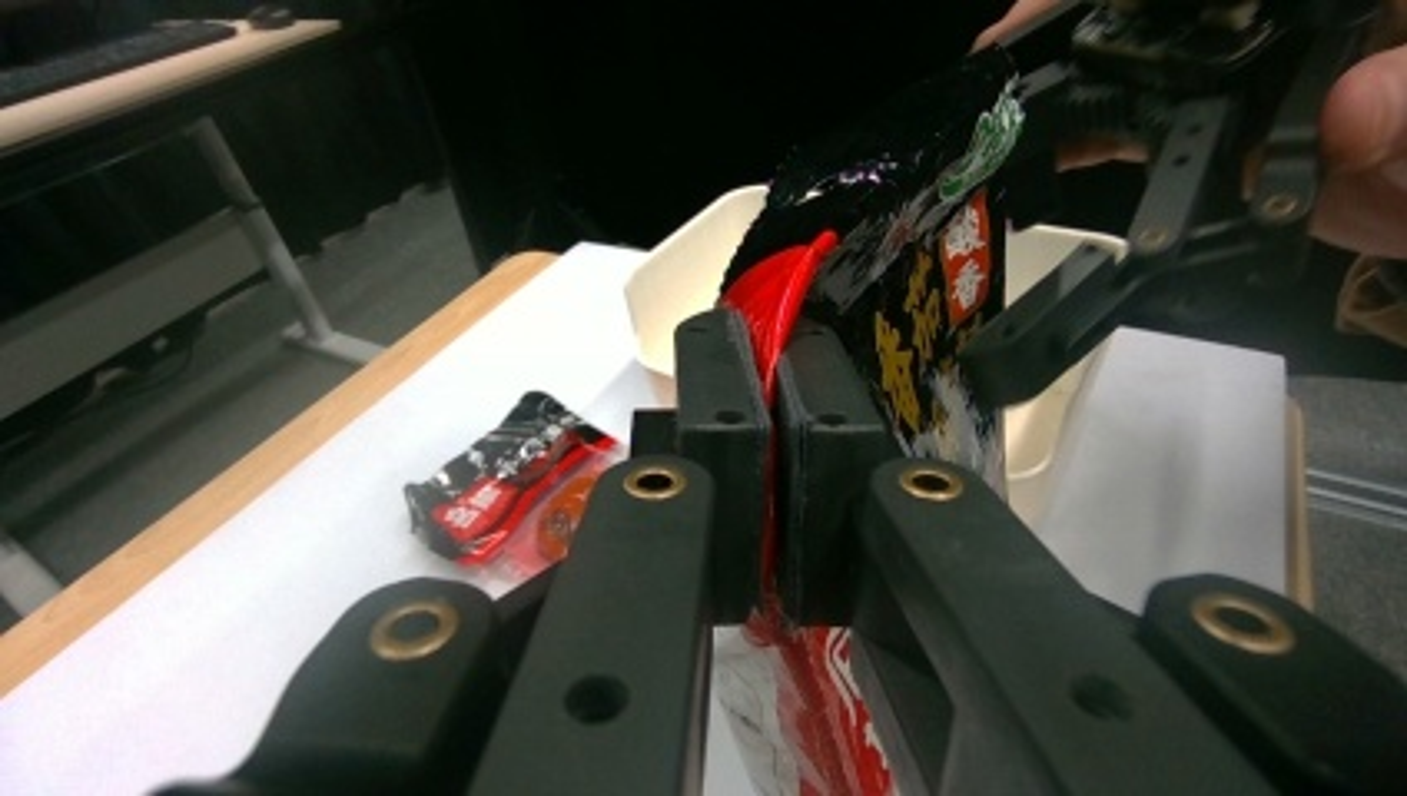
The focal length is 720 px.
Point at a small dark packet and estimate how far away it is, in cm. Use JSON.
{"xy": [509, 489], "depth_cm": 39.5}
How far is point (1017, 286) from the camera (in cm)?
39.1
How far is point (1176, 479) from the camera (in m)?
0.352
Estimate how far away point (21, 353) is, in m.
1.338
